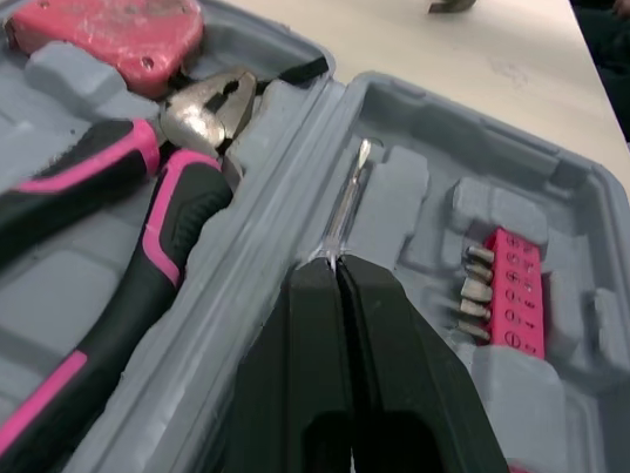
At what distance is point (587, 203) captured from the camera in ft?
0.632

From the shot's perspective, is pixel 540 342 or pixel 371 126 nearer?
pixel 540 342

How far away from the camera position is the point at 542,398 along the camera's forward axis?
0.119m

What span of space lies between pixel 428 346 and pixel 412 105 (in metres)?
0.151

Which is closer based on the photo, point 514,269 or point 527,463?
point 527,463

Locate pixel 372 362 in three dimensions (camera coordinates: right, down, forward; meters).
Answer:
(0.008, 0.017, 0.064)

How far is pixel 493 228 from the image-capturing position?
16.1 cm

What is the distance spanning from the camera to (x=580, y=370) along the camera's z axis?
5.46 inches

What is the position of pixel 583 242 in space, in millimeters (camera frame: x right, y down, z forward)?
(104, 2, 181)

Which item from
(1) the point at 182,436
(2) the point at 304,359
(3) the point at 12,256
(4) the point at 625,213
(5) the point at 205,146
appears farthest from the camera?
(4) the point at 625,213

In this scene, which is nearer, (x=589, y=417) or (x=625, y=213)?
(x=589, y=417)

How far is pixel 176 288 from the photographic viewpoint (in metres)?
0.117

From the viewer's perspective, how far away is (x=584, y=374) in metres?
0.139

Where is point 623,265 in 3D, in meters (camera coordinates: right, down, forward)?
(0.106, 0.010, 0.161)

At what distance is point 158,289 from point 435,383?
0.074 meters

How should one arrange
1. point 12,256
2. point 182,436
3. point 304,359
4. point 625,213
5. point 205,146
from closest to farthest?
point 304,359 < point 182,436 < point 12,256 < point 205,146 < point 625,213

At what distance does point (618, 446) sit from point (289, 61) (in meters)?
0.179

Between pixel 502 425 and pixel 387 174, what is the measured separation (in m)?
0.089

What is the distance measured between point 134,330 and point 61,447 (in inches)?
1.06

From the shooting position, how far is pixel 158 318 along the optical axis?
109 mm

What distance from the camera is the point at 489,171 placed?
20.2cm

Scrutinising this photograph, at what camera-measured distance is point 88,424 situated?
3.76 inches

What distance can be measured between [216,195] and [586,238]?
143mm
